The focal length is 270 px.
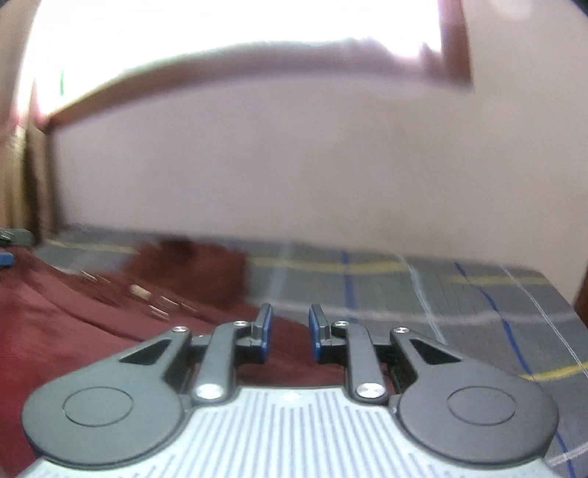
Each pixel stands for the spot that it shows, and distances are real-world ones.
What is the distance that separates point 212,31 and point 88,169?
510 millimetres

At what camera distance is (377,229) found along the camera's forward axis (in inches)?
22.41

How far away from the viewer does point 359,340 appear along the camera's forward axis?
84 millimetres

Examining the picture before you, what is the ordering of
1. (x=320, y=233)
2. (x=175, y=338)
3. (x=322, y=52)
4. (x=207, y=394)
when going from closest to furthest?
1. (x=207, y=394)
2. (x=175, y=338)
3. (x=322, y=52)
4. (x=320, y=233)

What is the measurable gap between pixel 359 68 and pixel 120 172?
0.625 m

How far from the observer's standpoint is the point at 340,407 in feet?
0.172

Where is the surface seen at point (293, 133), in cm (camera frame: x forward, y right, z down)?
(51.4, 1.6, -23.9)

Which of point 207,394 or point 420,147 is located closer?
point 207,394

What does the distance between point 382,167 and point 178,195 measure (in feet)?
1.521

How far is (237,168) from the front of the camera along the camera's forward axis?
0.562 metres

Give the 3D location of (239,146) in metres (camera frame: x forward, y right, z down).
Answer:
(0.541, -0.097, -0.223)

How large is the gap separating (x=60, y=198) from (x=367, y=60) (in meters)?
0.955

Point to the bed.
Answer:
(459, 294)

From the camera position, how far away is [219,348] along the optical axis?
7.8cm

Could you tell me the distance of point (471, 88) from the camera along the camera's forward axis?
39.2 centimetres

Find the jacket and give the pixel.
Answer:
(74, 331)

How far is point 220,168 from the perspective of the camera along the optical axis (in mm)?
567

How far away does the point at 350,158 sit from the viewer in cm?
51.8

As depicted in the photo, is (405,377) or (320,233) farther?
(320,233)
